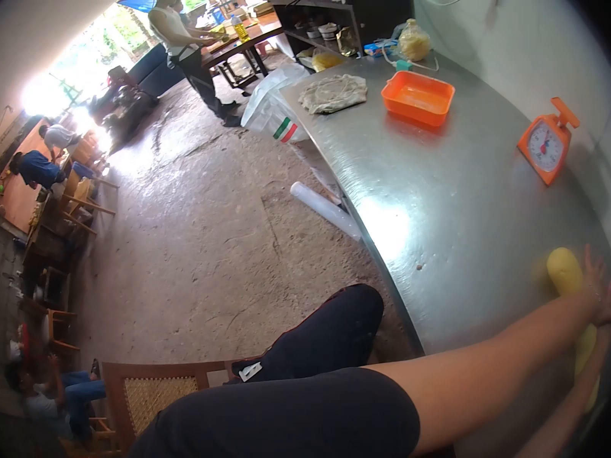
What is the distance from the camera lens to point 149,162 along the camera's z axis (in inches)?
86.81

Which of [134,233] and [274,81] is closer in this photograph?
[274,81]

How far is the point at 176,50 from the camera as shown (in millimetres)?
1227

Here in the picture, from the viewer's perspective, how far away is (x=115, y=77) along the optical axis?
7.132ft

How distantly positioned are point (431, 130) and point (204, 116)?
2553 millimetres

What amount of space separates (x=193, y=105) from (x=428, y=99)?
9.982 feet

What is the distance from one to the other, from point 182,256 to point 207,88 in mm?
1433

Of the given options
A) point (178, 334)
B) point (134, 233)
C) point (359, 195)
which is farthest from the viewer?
point (134, 233)

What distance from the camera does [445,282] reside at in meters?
0.30

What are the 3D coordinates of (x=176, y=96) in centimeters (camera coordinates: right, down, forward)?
(-204.7, -218.0, 294.8)

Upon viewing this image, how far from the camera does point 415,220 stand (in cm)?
35.9

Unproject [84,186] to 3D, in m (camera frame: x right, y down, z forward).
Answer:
(-2.698, -0.541, 1.894)

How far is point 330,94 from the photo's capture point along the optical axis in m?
0.54

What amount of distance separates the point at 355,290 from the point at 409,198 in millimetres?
321

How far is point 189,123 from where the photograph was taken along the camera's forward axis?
7.551 feet

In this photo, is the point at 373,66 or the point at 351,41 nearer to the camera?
the point at 373,66

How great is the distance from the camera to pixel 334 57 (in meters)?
1.05

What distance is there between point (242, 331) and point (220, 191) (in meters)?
0.98

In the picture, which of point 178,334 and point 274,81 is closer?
point 274,81

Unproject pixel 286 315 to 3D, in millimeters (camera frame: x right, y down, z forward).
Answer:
(-88, 427, 1107)

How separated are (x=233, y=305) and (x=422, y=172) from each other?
1126mm

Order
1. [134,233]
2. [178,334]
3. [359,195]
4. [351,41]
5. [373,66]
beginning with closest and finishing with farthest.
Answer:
1. [359,195]
2. [373,66]
3. [351,41]
4. [178,334]
5. [134,233]

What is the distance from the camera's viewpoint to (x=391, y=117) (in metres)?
0.46
